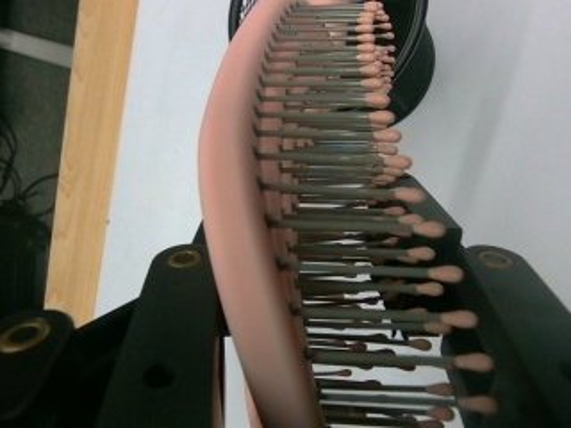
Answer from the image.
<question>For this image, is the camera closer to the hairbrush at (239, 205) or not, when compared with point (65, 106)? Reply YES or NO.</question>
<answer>YES</answer>
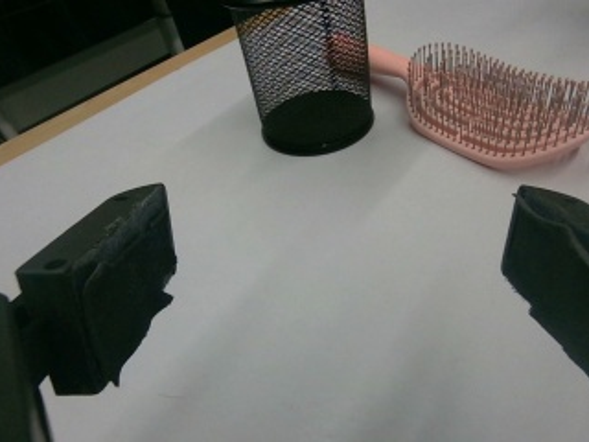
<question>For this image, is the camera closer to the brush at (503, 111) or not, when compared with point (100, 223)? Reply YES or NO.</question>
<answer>NO</answer>
